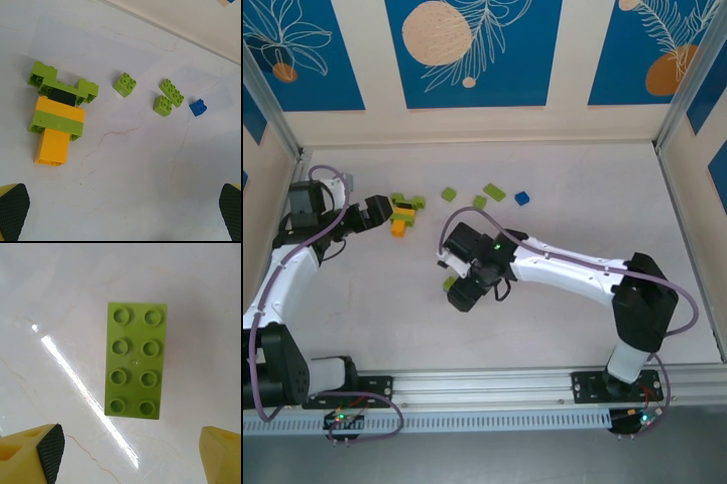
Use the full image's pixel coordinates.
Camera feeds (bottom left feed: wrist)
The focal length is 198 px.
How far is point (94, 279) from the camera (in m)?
0.177
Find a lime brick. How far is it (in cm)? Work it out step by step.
Position in the image: (135, 359)
Edge pixels: (133, 417), (137, 303)
Size in pixels = sqrt((137 - 133)**2 + (417 - 303)**2) = 114 px
Physical size ~ 6.2 cm
Distance = focal length * physical size / size in pixels = 198 * 6.2 / 114 = 10.8 cm
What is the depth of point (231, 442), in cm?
7.3
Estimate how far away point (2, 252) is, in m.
0.182
